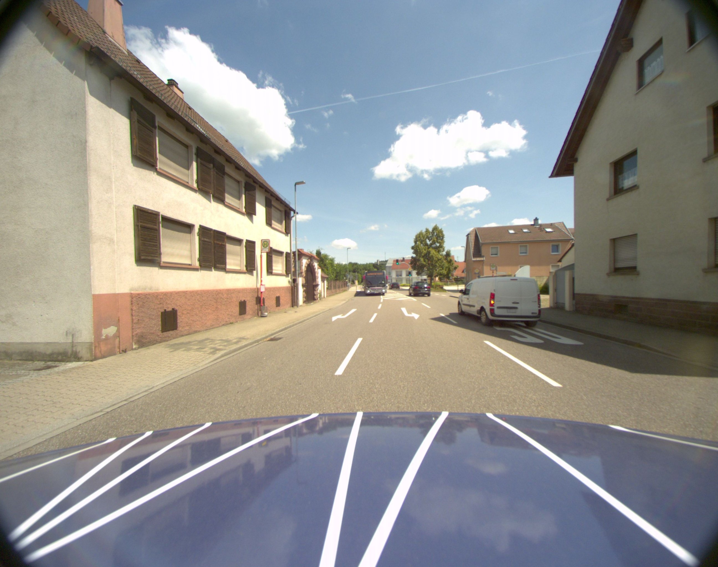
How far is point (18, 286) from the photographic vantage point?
5425 mm

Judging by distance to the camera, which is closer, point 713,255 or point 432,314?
point 713,255

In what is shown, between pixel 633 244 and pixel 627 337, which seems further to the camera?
pixel 633 244

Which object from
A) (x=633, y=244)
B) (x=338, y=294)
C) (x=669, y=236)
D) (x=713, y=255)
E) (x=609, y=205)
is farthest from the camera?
(x=338, y=294)

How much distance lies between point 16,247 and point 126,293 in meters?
2.10

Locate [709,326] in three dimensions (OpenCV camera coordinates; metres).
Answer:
(9.11, 1.04, 6.58)

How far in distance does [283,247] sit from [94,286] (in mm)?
10385

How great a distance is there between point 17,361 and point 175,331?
278cm

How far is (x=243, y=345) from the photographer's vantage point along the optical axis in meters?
7.26

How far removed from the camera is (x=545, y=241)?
33.2m

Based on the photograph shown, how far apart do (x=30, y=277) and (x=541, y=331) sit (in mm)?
13396

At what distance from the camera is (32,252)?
5.38m

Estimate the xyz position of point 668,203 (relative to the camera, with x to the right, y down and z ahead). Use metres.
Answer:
(9.20, -2.46, 7.53)

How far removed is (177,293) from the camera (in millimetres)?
7589

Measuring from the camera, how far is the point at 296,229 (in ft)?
53.7

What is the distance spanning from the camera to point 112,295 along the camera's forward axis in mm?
5788

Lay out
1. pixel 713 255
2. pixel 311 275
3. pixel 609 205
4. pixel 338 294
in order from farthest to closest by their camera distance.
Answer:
pixel 338 294, pixel 311 275, pixel 609 205, pixel 713 255

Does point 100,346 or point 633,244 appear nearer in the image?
point 100,346

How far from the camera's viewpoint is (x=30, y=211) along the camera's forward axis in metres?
5.34

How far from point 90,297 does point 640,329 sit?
15.0 meters

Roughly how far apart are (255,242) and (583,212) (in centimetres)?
1500

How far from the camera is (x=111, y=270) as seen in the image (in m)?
5.78

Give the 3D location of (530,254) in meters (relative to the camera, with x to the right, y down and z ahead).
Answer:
(22.67, -4.23, 33.72)
